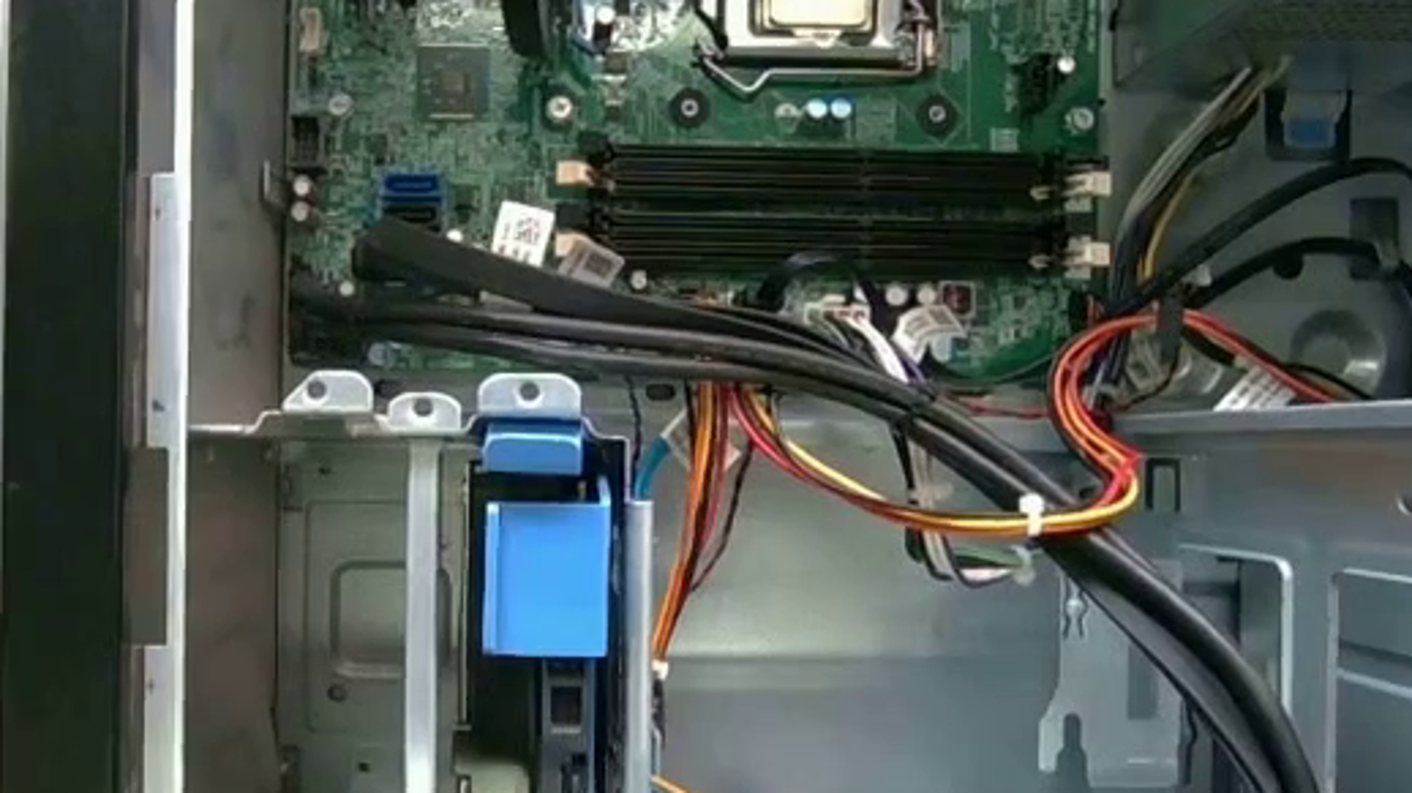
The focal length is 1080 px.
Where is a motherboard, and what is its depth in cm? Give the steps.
Pixel: (633, 36)
Opposite edges: (290, 43), (1098, 85)
Size in the image = √((1098 − 290)² + (85 − 43)²) = 809 px
Physical size ≈ 24.5 cm
Depth = focal length × physical size / size in the image = 1080 × 24.5 / 809 = 32.7 cm
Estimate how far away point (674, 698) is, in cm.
33.8
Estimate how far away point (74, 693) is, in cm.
16.6
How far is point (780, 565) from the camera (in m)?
0.340
